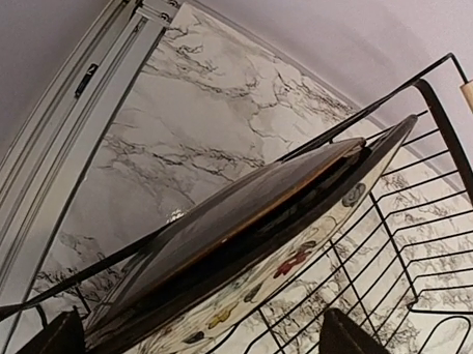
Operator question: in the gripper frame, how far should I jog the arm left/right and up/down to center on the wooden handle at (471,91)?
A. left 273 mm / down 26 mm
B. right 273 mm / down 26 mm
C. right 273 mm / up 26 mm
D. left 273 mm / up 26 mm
C.
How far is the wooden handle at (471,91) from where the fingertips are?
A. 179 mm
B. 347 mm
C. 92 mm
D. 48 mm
B.
